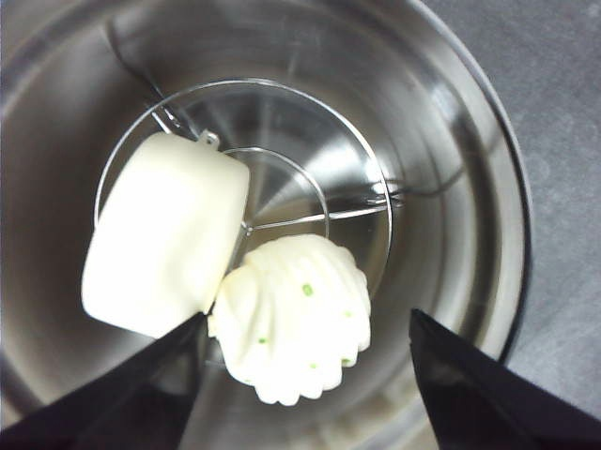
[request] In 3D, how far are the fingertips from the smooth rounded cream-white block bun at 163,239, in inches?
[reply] 1.9 in
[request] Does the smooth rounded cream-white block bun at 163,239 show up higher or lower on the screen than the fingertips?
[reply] higher
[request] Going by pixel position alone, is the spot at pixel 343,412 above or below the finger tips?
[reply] below
